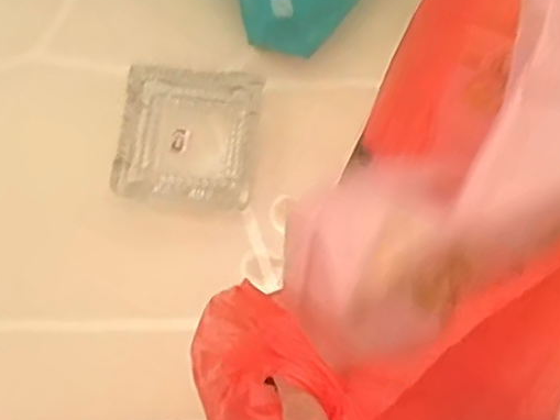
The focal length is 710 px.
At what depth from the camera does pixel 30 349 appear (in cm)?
75.7

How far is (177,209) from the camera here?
2.586 feet

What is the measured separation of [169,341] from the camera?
0.76 meters

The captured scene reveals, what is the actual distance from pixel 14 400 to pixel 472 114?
21.50 inches

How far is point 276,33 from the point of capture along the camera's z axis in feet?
2.56

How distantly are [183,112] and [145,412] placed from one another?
33.1 centimetres

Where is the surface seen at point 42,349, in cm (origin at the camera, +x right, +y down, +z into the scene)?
(-25.6, 15.0, 75.9)

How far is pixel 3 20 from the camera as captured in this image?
0.84 meters

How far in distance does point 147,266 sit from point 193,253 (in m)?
0.05

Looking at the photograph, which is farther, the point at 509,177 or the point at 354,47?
the point at 354,47

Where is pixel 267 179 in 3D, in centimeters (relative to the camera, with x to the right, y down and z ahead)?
(-1.3, -3.3, 78.4)

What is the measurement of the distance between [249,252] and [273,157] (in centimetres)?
10.8

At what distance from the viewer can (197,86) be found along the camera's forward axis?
0.80 m

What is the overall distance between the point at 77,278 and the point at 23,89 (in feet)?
0.77

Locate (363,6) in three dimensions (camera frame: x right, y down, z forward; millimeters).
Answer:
(97, -238, 831)

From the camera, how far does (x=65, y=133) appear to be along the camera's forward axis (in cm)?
81.6

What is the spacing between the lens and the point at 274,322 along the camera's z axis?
306 millimetres

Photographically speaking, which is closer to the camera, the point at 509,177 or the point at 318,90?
the point at 509,177

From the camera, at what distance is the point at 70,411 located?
741 mm

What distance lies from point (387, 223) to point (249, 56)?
0.54 m
